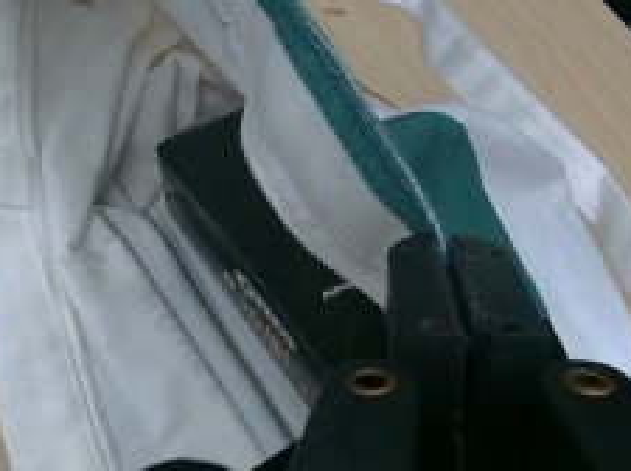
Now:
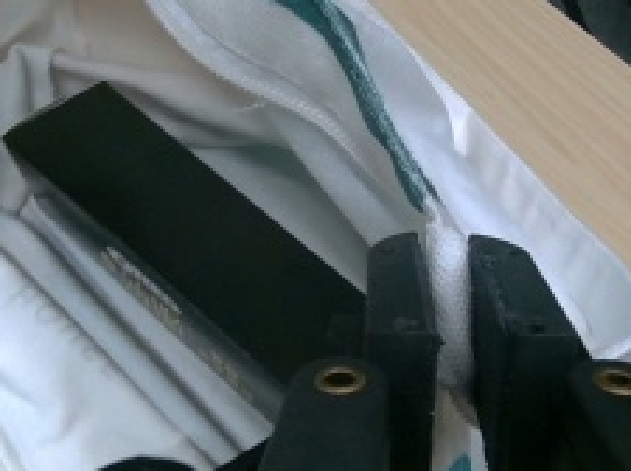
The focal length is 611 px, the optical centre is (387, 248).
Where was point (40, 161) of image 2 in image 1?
[185, 175]
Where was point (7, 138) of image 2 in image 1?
[160, 149]
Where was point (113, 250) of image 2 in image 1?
[240, 274]
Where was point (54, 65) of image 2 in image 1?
[202, 77]
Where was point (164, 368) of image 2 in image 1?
[263, 391]
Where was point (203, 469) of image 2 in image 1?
out of view
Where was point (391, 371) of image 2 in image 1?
on the gripper
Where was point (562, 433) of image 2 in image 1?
on the gripper
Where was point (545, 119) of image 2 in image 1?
out of view
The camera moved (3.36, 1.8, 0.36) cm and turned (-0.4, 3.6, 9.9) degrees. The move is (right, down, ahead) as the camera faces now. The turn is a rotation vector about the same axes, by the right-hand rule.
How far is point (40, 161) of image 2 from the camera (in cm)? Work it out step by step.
In image 1: (185, 175)
Lens distortion: small
Corrected for the turn = (185, 175) rotated by (0.4, -3.6, -9.9) degrees = (131, 209)
Disparity in x = 131 − 40 = 91 px
Pixels from centre = 131 − 387 = -256 px
Depth = (focal length × move right − pixels from centre × move ahead) / disparity = (611 × 3.36 − (-256) × 0.36) / 91 = (2052.96 − (-92.16)) / 91 = 2145.12 / 91 = 23.6 cm
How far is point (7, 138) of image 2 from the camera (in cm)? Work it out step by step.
In image 1: (160, 149)
Lens distortion: small
Corrected for the turn = (160, 149) rotated by (0.4, -3.6, -9.9) degrees = (101, 187)
Disparity in x = 101 − 7 = 94 px
Pixels from centre = 101 − 387 = -286 px
Depth = (focal length × move right − pixels from centre × move ahead) / disparity = (611 × 3.36 − (-286) × 0.36) / 94 = (2052.96 − (-102.96)) / 94 = 2155.92 / 94 = 22.9 cm
